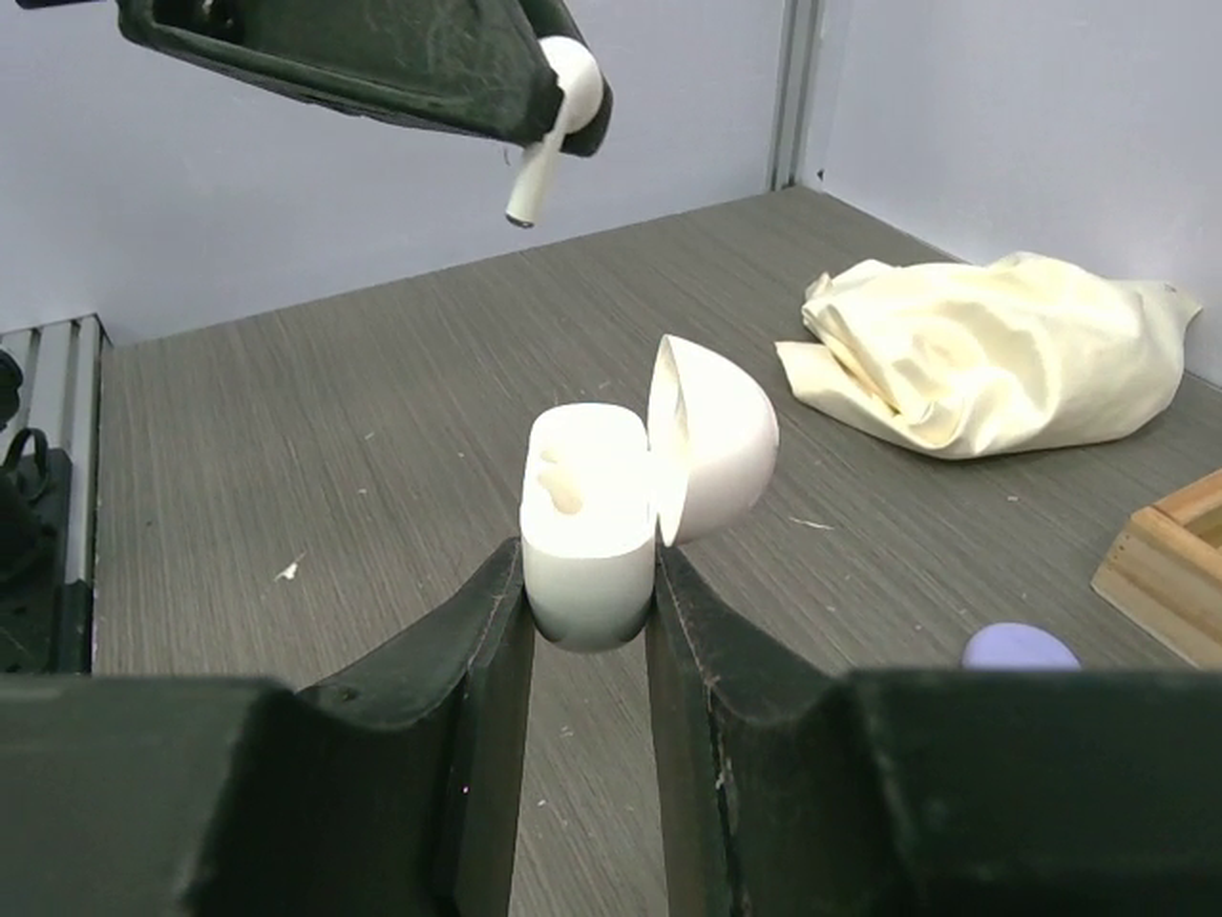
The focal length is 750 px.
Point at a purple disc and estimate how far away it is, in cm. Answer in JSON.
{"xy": [1003, 644], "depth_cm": 33.7}
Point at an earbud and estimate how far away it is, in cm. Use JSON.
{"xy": [579, 75], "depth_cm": 12.9}
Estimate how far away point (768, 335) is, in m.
0.583
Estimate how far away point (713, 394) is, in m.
0.111
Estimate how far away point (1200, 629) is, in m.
0.337
